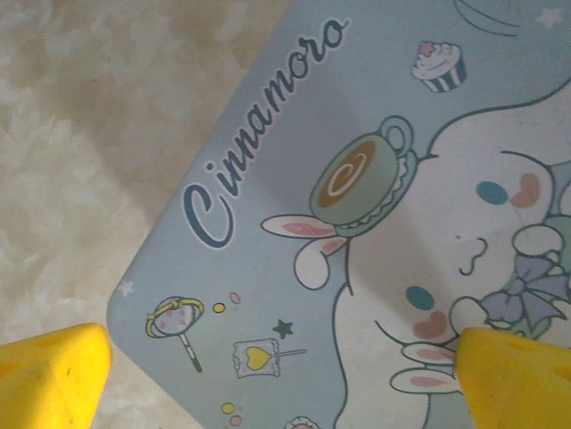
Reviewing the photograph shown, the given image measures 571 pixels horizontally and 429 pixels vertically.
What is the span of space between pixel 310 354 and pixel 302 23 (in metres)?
0.10

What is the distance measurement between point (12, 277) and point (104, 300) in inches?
2.97

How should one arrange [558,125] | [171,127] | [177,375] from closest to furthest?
1. [558,125]
2. [177,375]
3. [171,127]

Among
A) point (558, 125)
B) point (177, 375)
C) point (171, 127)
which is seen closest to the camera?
point (558, 125)

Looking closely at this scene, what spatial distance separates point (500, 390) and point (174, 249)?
0.308 ft

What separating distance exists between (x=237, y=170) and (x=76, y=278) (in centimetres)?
16.7

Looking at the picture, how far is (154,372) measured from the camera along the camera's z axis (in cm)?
11.8

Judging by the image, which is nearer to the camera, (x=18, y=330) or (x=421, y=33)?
(x=421, y=33)

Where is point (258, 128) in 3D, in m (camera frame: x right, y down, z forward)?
(-0.006, -0.027, 0.106)

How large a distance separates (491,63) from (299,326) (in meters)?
0.09

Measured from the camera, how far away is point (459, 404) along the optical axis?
9.7cm

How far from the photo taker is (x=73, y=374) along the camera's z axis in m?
0.08

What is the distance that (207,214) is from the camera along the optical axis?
4.32 inches

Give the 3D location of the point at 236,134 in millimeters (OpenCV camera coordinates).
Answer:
(-13, -25, 108)

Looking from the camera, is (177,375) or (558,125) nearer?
(558,125)

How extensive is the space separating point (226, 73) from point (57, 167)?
12.9 cm

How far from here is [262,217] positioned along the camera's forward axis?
107 mm

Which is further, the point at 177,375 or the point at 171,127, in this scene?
the point at 171,127

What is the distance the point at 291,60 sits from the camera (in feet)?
0.35

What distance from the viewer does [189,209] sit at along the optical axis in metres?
0.11

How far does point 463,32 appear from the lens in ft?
0.32

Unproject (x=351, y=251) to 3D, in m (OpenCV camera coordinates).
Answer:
(0.020, 0.010, 0.101)

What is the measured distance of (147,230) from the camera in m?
0.21
